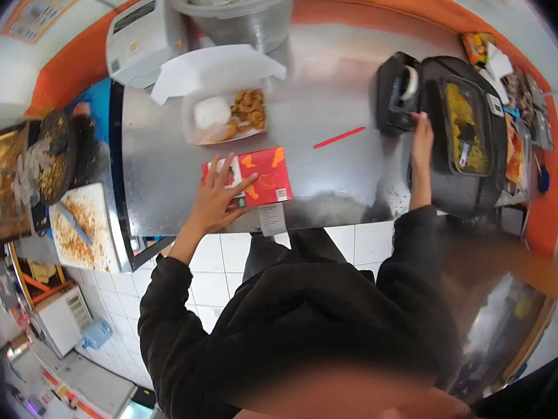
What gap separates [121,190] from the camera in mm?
508

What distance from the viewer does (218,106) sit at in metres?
0.424

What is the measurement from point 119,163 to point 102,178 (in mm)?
92

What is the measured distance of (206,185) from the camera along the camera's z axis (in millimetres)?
428

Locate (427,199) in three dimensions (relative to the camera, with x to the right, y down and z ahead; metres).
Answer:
(0.297, -0.017, 0.354)

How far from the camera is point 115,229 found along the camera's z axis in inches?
20.67

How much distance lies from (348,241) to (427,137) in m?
1.109

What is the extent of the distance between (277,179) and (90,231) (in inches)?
25.64

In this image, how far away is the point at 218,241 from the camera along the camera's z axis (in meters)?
1.399

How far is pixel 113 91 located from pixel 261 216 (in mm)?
621

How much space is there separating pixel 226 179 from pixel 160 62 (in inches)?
12.42

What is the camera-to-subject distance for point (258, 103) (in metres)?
0.440

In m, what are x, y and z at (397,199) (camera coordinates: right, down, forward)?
(0.322, -0.025, 0.523)

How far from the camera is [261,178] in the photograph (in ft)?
1.422

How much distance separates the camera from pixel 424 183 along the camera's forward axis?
1.146 ft

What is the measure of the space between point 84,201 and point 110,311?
78.12 inches

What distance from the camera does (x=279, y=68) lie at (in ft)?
1.116

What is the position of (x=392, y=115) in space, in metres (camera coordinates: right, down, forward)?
(0.263, -0.214, 0.413)
